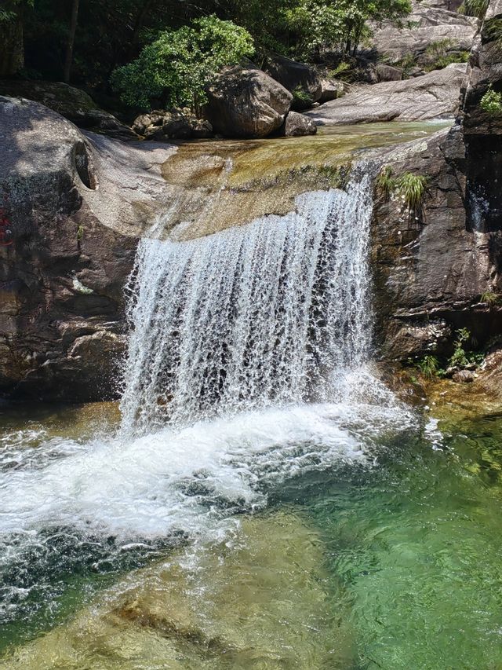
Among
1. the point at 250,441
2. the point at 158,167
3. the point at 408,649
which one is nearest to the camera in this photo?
the point at 408,649

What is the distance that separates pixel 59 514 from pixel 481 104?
6497mm

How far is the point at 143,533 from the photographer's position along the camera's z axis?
5.08m

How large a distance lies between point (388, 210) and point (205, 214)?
2.52m

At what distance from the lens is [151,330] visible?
7.80 metres

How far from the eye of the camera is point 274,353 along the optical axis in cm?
777

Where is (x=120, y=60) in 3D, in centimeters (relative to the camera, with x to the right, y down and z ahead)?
(-299, -628, 1371)

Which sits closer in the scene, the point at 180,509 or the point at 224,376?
the point at 180,509

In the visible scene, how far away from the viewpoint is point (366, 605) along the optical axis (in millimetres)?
4273

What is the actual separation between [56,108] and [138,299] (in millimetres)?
4928

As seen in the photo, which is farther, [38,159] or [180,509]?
[38,159]

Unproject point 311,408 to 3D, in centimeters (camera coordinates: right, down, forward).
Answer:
(76, 92, 744)

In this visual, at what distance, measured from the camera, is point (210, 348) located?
25.5 feet

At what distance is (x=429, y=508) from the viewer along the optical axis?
214 inches

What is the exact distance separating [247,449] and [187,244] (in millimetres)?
2954

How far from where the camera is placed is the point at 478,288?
25.2 feet

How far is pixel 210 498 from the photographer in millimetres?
5613

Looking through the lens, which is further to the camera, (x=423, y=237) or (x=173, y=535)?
(x=423, y=237)

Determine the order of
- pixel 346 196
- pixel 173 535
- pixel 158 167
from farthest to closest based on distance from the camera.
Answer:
pixel 158 167 > pixel 346 196 > pixel 173 535

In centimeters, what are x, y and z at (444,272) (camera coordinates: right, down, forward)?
(250, -81, 772)

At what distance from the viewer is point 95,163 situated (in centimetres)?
832

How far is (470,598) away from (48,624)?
298 cm

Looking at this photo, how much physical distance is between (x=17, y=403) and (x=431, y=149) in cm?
633
